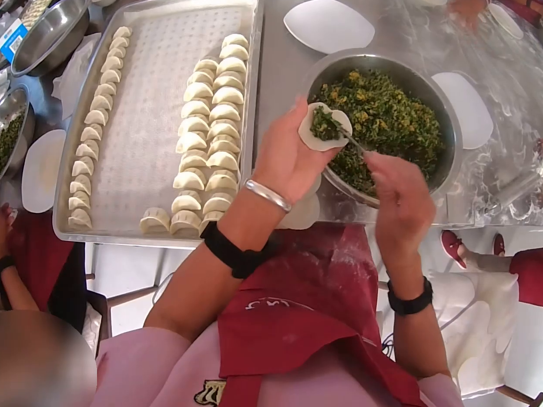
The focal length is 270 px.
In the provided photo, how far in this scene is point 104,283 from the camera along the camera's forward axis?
1063mm

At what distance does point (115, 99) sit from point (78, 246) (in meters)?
0.40

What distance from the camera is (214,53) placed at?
48.7cm

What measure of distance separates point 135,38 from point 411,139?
652mm

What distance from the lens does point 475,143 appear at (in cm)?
46.0

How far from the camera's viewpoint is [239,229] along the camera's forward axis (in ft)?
0.89

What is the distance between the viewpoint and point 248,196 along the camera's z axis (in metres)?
0.27

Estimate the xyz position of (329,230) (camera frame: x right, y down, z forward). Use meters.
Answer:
(0.114, 0.053, 0.516)

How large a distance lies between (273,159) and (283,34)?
16.02 inches

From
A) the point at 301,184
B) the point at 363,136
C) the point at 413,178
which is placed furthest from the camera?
the point at 363,136

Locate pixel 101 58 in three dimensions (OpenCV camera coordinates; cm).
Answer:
(-40.6, -34.3, 46.8)

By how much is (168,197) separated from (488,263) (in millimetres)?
1216

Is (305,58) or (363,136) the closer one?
(363,136)

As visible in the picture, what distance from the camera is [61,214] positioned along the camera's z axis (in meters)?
0.41

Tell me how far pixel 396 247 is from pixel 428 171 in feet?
0.70

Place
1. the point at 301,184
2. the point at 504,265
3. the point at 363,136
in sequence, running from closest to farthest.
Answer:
1. the point at 301,184
2. the point at 363,136
3. the point at 504,265

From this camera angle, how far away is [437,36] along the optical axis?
52.3cm

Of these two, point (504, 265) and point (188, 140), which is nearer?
point (188, 140)

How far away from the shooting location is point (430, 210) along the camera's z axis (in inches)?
9.70

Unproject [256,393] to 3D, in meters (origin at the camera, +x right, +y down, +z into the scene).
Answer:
(-0.014, 0.142, 0.163)

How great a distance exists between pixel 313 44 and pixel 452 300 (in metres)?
0.68

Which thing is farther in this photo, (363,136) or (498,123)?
(498,123)

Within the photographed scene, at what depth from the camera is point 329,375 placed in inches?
7.65
